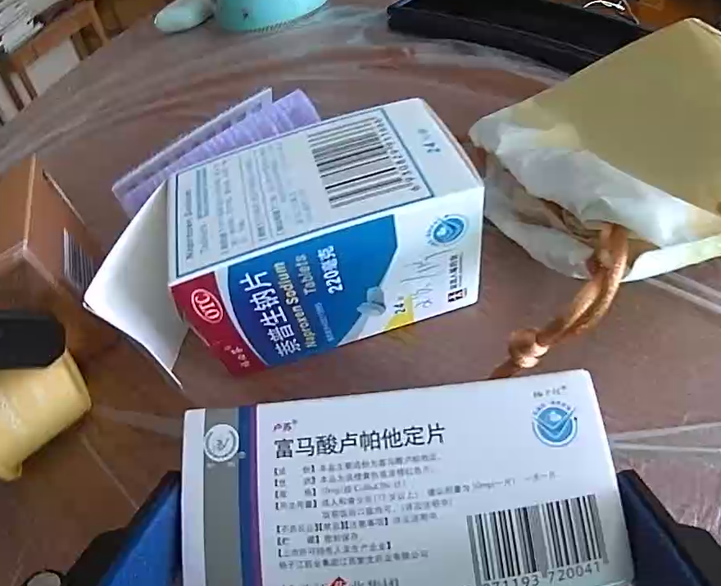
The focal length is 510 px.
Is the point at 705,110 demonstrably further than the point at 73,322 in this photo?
No

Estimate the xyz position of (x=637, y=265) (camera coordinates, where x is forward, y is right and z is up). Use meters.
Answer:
(0.102, 0.062, 0.008)

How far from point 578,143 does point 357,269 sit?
78mm

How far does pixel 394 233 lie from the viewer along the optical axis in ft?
0.379

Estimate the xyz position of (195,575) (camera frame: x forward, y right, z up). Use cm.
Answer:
(8.8, -3.5, -5.6)

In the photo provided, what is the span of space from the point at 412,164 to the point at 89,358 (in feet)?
0.397

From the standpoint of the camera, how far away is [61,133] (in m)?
0.271

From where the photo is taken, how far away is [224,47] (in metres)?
0.295

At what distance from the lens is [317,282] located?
0.121 metres

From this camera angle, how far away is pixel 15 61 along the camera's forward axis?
1.695m

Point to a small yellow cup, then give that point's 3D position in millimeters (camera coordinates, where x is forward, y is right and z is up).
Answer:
(16, 413), at (116, -98, -31)

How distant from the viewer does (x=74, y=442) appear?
13.8 centimetres

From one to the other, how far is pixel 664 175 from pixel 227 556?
0.140 meters

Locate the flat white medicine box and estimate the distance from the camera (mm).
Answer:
(404, 497), 94 mm

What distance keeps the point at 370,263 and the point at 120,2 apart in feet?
7.860

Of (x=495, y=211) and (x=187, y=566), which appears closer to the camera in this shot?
(x=187, y=566)

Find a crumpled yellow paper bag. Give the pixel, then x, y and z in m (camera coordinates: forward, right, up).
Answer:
(668, 151), at (0.117, 0.083, 0.041)

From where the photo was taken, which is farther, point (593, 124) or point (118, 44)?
point (118, 44)

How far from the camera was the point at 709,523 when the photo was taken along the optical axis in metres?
0.095

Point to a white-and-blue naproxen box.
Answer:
(323, 234)

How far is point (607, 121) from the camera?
0.134 m
